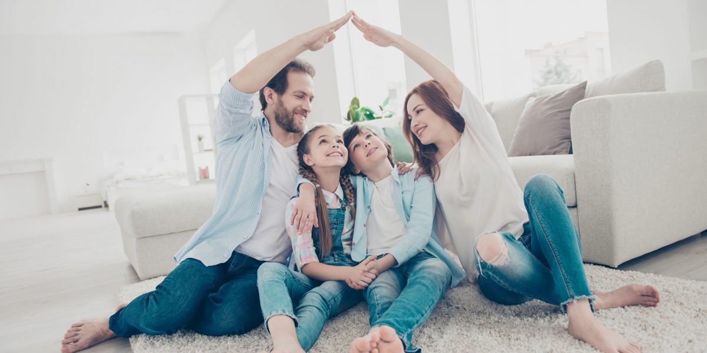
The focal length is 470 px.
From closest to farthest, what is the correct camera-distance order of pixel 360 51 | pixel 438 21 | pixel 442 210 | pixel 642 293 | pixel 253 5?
pixel 642 293, pixel 442 210, pixel 438 21, pixel 360 51, pixel 253 5

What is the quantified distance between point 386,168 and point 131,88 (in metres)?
8.74

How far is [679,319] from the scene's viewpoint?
3.81 feet

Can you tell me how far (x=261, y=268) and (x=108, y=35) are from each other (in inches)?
358

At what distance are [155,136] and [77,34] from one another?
2249 mm

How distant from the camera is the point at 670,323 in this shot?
3.76 ft

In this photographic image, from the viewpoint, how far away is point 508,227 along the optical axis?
1382 millimetres

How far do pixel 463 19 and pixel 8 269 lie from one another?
3730mm

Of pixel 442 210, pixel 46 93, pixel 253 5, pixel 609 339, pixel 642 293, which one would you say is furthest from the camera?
pixel 46 93

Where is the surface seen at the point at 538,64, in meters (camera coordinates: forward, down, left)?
(3.50, -0.84, -1.38)

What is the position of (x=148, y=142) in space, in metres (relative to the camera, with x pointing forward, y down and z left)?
(9.14, -0.67, 3.99)

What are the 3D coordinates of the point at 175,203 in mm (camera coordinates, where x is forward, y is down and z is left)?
(2379, 139, 902)

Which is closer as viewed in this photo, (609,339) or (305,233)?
(609,339)

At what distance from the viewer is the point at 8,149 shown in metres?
8.24

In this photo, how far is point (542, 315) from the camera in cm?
129

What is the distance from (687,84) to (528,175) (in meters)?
1.05

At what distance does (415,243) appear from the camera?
1.40 m

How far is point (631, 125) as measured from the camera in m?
1.63

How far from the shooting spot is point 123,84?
8938mm

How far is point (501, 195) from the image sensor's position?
1.40 metres

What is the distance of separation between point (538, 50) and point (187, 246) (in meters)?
2.95

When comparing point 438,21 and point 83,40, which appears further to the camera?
point 83,40
